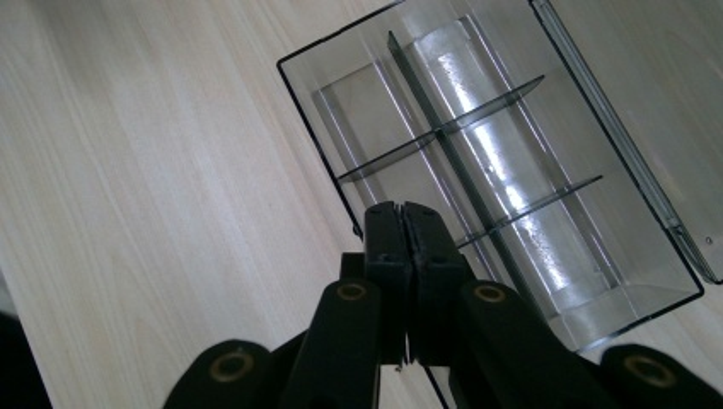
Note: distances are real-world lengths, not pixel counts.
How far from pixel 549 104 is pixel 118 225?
26.9cm

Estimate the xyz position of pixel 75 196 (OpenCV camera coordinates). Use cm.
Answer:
(-18.0, -0.5, 23.2)

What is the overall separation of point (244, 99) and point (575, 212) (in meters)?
0.206

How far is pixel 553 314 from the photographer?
20.3 centimetres

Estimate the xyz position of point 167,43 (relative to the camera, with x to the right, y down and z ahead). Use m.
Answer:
(-0.125, -0.104, 0.238)

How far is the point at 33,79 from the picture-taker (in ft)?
0.795

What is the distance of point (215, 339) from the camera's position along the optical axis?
21.7cm

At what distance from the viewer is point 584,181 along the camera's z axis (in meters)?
0.204

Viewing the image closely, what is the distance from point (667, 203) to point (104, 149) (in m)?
0.309

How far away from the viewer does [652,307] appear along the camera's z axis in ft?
0.616

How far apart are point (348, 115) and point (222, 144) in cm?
8.0

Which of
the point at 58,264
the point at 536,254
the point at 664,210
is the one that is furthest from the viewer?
the point at 58,264

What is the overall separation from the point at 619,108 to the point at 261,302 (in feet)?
0.772

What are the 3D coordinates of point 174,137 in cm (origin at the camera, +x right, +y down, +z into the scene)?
(-11.7, -4.2, 23.1)

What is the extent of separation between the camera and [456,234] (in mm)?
211

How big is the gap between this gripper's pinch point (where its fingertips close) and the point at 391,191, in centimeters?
10.6

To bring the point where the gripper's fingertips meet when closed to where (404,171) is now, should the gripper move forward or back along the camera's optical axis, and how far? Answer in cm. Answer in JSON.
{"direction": "forward", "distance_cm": 10.5}

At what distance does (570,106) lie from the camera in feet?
0.696

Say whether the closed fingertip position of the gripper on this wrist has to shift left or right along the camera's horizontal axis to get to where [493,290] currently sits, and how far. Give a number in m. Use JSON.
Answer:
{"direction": "right", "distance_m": 0.017}

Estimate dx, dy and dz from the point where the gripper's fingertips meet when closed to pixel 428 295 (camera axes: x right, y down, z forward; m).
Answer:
(0.005, 0.012, -0.037)

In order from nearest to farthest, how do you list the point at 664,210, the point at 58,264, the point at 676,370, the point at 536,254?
the point at 676,370
the point at 664,210
the point at 536,254
the point at 58,264

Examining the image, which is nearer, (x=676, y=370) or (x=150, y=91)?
(x=676, y=370)

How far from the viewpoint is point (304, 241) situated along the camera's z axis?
0.218 metres

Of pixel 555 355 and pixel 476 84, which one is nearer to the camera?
pixel 555 355

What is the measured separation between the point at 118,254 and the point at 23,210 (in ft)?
0.233

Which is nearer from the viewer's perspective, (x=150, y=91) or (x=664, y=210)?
(x=664, y=210)

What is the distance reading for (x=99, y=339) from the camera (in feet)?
0.729
